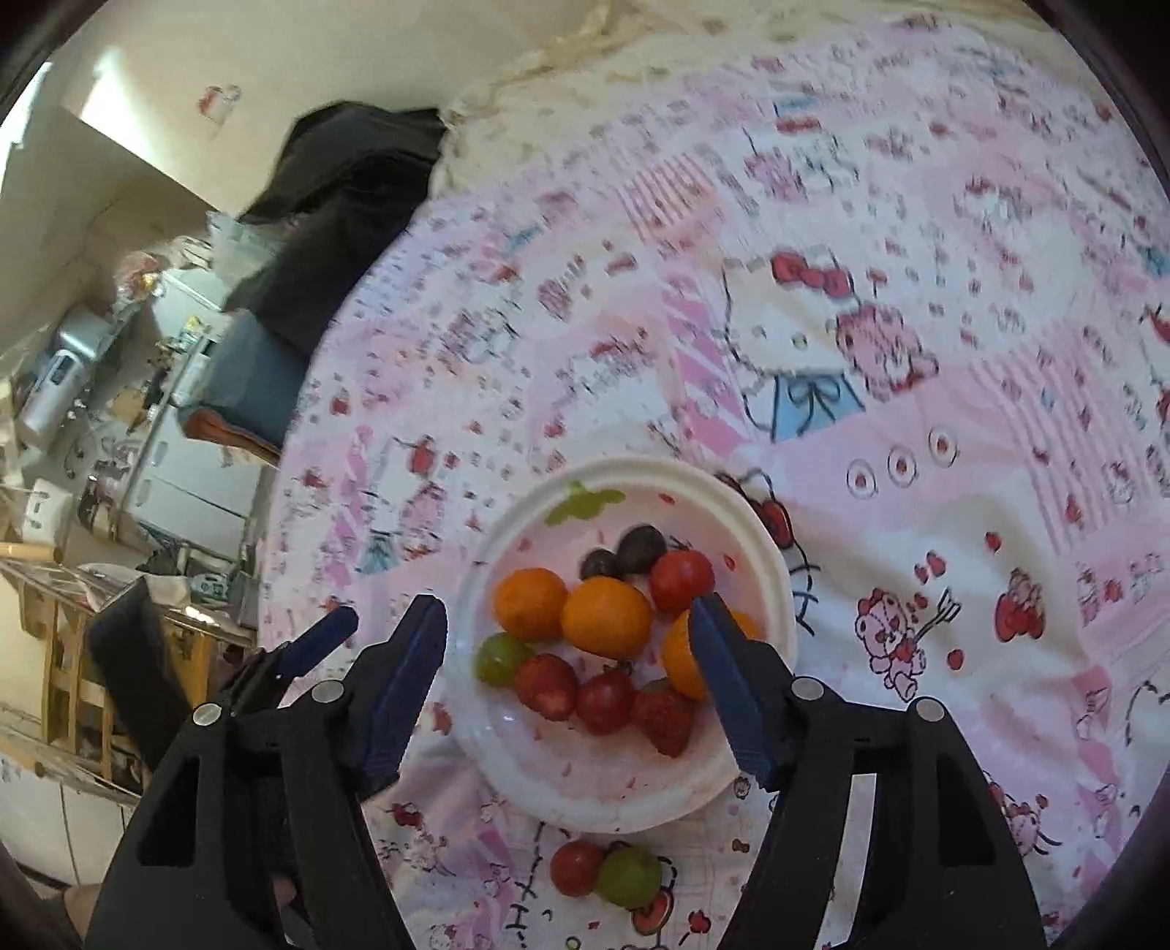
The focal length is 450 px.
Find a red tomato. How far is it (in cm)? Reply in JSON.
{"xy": [684, 575], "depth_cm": 20.3}
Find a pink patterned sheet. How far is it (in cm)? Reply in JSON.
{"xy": [863, 272], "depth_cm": 19.9}
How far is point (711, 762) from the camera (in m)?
0.164
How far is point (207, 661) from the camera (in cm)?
113.5
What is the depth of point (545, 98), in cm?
73.9
